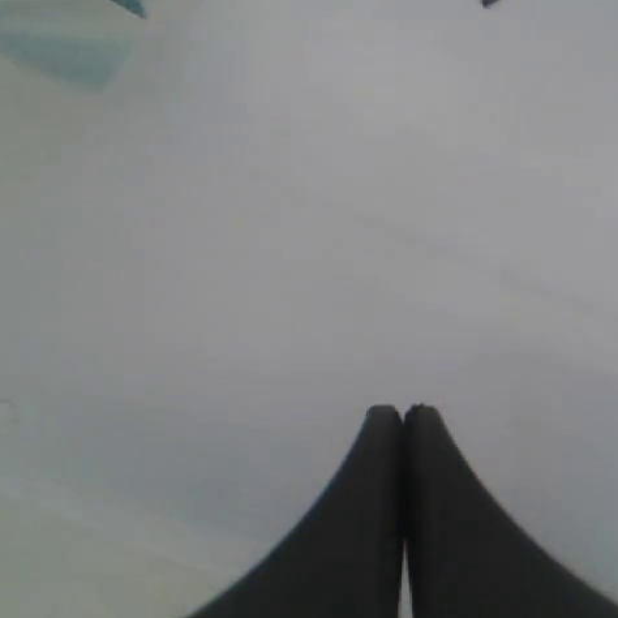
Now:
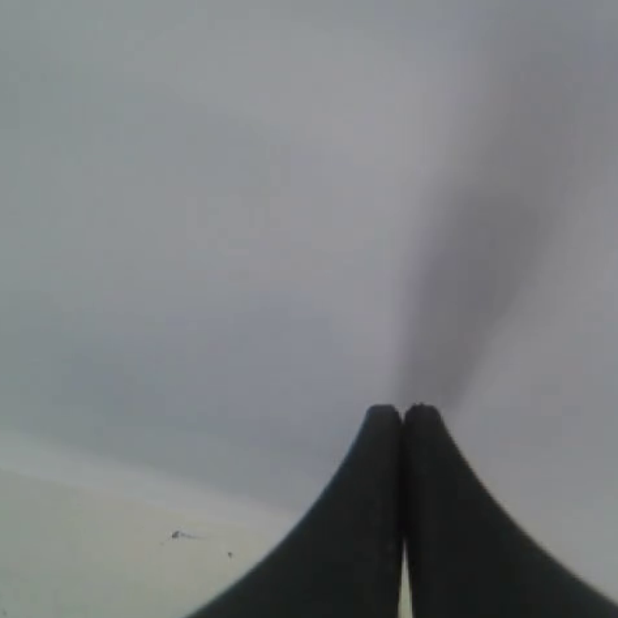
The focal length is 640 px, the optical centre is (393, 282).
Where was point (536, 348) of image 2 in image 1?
[522, 484]
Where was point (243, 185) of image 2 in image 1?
[324, 348]
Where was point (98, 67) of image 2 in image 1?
[241, 264]
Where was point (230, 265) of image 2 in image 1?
[308, 402]
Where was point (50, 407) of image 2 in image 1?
[159, 497]
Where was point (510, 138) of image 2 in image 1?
[506, 336]
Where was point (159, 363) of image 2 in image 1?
[247, 470]
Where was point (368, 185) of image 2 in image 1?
[409, 357]
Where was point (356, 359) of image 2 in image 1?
hidden
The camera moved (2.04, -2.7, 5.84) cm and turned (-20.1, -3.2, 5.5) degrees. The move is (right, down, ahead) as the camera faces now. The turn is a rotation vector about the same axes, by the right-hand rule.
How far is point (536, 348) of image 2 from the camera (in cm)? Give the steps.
In image 1: (522, 484)
Lens distortion: small
With the camera's turn undone = (522, 484) rotated by (20.1, 3.2, -5.5) degrees = (561, 240)
Parallax in y = 240 - 348 = -108 px
Pixels from centre = 240 - 282 = -42 px
Depth = (focal length * move down - pixels from centre * move ahead) / parallax = (640 * (-2.7) - (-42) * 5.84) / (-108) = (-1728 - (-245.28)) / (-108) = -1482.72 / (-108) = 13.7 cm
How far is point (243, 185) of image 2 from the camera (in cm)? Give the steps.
In image 1: (324, 348)
Lens distortion: small
With the camera's turn undone = (324, 348) rotated by (20.1, 3.2, -5.5) degrees = (355, 125)
Parallax in x = 355 - 243 = 112 px
Pixels from centre = 355 - 393 = -38 px
Depth = (focal length * move right - pixels from centre * move ahead) / parallax = (640 * 2.04 - (-38) * 5.84) / 112 = (1305.6 - (-221.92)) / 112 = 1527.52 / 112 = 13.6 cm
